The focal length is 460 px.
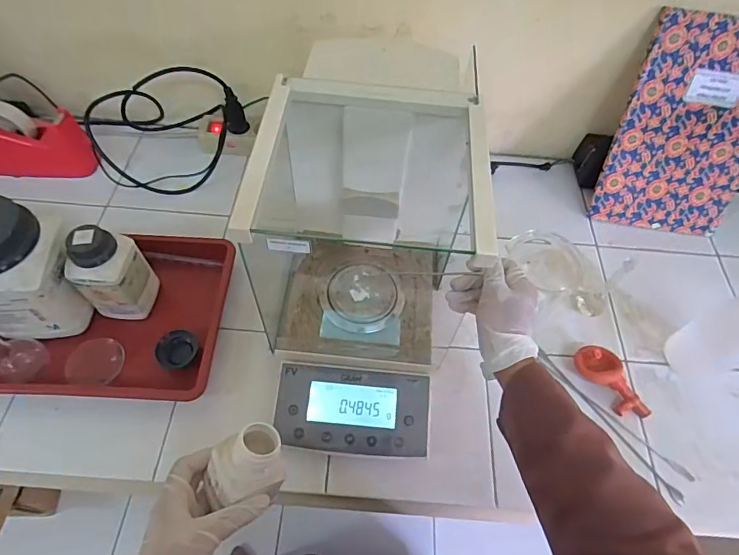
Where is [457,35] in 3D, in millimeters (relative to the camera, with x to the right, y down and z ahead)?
(139, -383, 730)

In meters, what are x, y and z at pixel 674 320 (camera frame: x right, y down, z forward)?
(0.475, 0.067, 0.715)

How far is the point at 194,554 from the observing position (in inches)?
13.93

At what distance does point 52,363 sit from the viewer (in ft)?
1.945

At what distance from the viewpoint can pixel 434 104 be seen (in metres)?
0.474

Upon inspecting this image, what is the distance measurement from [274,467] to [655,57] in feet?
2.444

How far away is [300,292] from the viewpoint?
61.7cm

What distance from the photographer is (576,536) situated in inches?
13.78

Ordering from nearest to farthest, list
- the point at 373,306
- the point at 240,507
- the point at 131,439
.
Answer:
the point at 240,507
the point at 373,306
the point at 131,439

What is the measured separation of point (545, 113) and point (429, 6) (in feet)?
0.905

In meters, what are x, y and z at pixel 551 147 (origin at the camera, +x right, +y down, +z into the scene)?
(0.331, -0.235, 0.834)

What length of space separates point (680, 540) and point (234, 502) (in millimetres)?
341

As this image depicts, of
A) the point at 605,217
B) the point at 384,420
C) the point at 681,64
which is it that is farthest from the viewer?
the point at 605,217

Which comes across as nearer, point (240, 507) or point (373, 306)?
point (240, 507)

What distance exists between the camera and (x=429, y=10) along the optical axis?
0.694 meters

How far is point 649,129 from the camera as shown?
715mm

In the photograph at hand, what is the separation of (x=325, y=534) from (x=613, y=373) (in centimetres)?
92.8

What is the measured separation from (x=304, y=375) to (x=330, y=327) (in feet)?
0.239

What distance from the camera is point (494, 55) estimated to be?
74.9 cm

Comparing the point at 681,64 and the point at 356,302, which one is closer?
the point at 356,302

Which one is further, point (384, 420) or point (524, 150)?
point (524, 150)

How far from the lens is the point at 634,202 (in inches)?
30.21

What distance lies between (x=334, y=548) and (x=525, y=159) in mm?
1057
